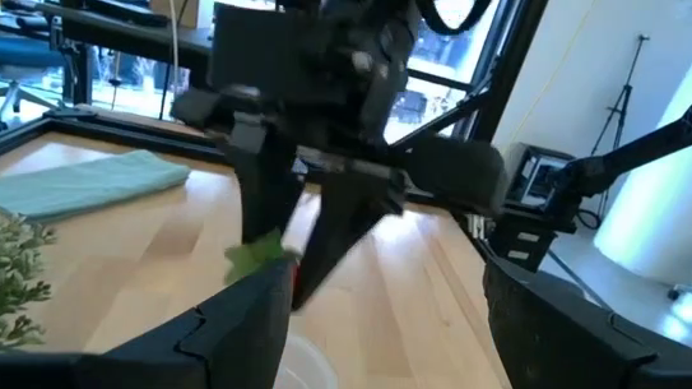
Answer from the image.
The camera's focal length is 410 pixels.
Q1. Can you tell how far pixel [193, 283] is from the camera? Use mm. No need to be exact.
A1. 429 millimetres.

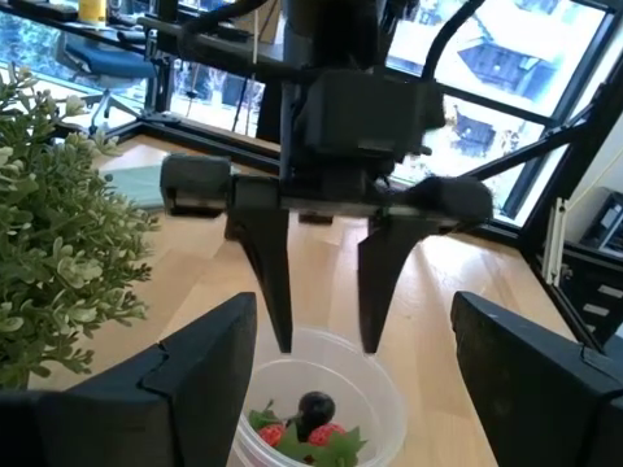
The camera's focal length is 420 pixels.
Q2. Can you tell how far pixel [504, 363] is from the camera? Use mm. No need to be exact.
A2. 79 millimetres.

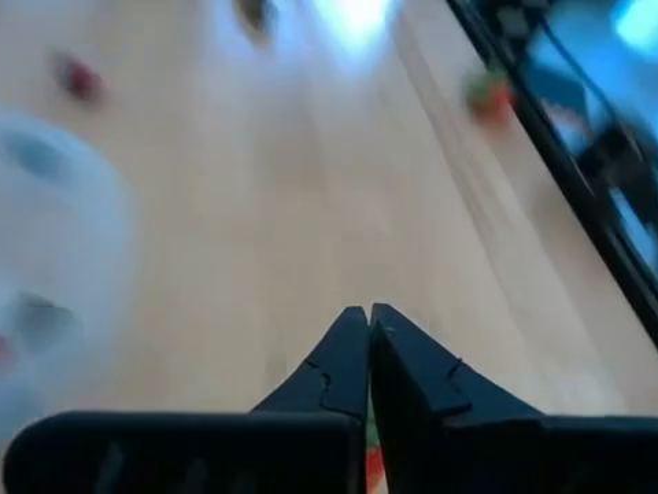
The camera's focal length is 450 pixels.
Q3. Can you tell how far pixel [193, 391] is from the camera? Use mm. No need to be exact.
A3. 193 millimetres.

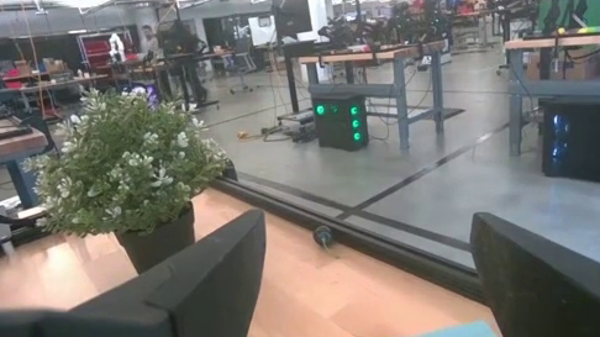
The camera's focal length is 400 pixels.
Q4. Can you tell how far pixel [206, 90] is from the camera? Use mm. No need to be exact.
A4. 4120 millimetres.

